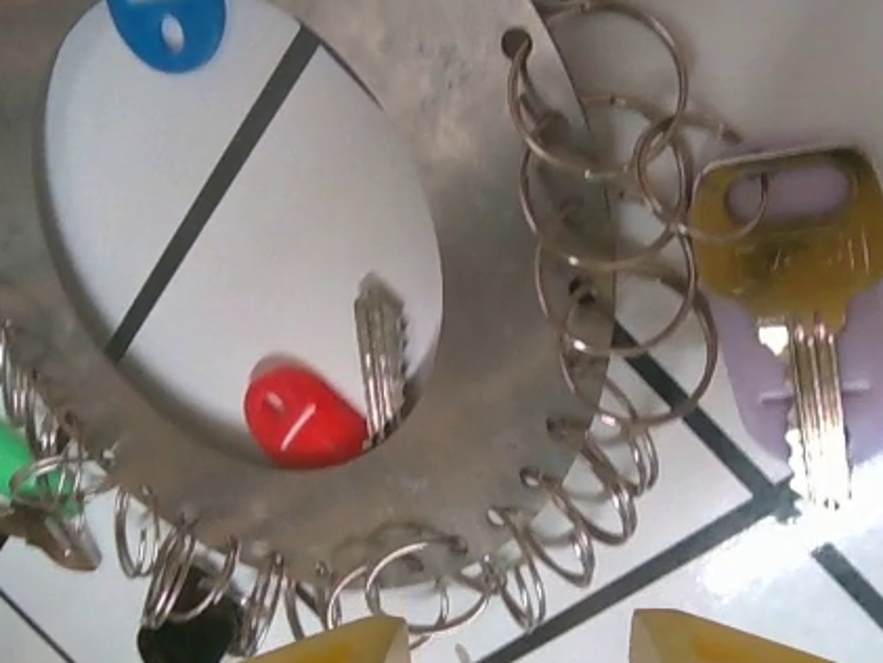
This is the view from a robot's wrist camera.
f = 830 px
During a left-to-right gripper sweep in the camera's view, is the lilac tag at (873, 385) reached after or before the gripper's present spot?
after
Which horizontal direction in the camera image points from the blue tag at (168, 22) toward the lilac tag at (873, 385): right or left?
right
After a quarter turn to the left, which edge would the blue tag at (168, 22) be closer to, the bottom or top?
bottom
